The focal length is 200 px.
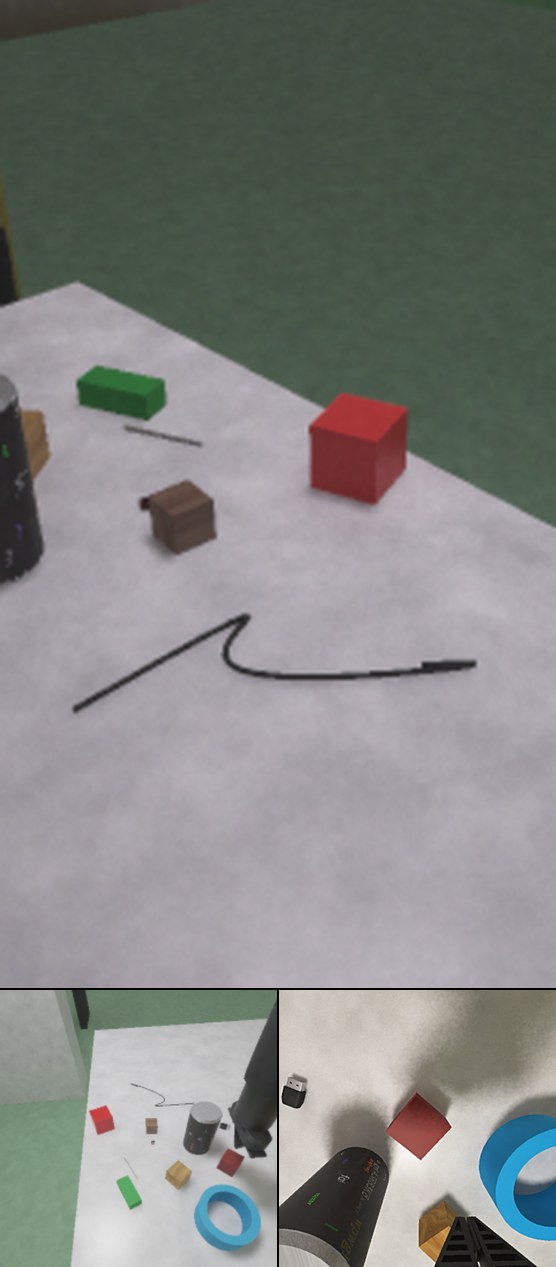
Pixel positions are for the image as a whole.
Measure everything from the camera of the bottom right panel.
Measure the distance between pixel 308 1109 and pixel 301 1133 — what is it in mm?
28

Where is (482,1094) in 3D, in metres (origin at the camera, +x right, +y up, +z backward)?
(0.063, 0.033, -0.190)

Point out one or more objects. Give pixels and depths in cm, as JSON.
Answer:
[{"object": "cube", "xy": [436, 1229], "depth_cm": 19.3}, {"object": "plug", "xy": [293, 1092], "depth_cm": 18.2}, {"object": "can", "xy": [322, 1217], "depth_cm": 10.4}, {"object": "block", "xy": [418, 1126], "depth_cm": 15.9}]

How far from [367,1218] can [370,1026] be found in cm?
15.9

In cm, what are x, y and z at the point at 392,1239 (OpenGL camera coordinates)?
(-3.0, -13.5, -23.6)

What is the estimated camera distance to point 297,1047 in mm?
181

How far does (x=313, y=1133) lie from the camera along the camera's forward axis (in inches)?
7.98

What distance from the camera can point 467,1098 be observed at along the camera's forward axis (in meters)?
0.191

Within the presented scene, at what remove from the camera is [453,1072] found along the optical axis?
0.185 metres

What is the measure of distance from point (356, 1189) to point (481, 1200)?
0.147 meters

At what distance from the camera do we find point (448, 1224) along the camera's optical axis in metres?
0.187

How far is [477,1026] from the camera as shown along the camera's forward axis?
17.5 cm

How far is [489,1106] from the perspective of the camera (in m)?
0.193

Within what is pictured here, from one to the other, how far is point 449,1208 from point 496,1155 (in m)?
0.086

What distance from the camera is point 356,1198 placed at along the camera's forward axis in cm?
13.1
